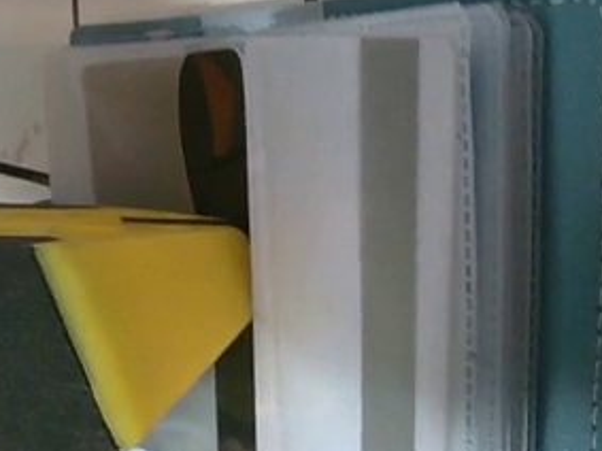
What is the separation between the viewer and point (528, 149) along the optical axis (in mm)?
96

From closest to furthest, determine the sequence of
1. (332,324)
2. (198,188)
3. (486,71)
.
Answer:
(486,71), (332,324), (198,188)

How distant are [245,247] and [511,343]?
0.060 metres

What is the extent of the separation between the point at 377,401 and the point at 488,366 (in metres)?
0.022

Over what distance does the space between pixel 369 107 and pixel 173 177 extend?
0.214 feet

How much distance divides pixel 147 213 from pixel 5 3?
13.6 centimetres

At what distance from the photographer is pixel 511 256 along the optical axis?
9.8cm

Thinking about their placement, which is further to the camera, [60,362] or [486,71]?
[60,362]

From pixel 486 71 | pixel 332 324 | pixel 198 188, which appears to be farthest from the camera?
pixel 198 188

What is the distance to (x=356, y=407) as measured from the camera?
4.82 inches

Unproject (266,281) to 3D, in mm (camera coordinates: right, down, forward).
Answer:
(-5, 9, 136)

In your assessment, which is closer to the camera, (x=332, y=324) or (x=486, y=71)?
(x=486, y=71)

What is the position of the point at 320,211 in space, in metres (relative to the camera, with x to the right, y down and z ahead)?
(0.003, -0.002, 0.122)

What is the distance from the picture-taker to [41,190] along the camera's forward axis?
0.259 metres

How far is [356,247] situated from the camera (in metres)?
0.117

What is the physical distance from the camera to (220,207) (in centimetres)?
15.4

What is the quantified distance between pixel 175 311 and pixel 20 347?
24 mm

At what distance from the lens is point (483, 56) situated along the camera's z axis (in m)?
0.096

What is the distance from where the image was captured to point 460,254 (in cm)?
10.1

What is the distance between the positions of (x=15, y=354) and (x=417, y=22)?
0.074 m

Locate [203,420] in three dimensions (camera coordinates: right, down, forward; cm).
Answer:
(-1.9, 3.9, 17.2)

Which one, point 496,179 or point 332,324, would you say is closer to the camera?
point 496,179

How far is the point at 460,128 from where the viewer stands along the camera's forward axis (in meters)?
0.099
